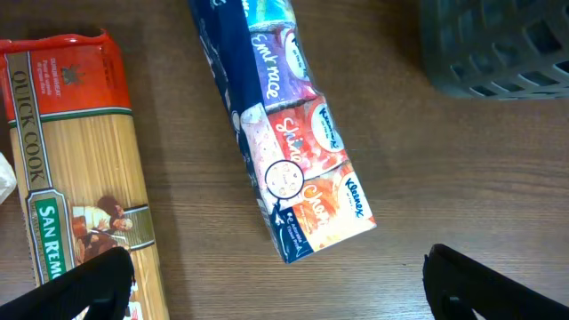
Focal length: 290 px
1. Find the distance between the spaghetti packet seen at (80, 179) and the camera.
20.8 centimetres.
2. how far away is point (377, 201) from the camera in this shot
27.1 centimetres.
3. Which is closer to where the photo was taken from, point (99, 27) or point (52, 263)?
Point (52, 263).
4. Estimate how far from the lens point (386, 150) is.
27.5 centimetres.
5. how far apart point (52, 263) and the spaghetti packet seen at (80, 179)
6.1 centimetres.
6. Estimate the camera's range to point (258, 28).
19.6 centimetres.
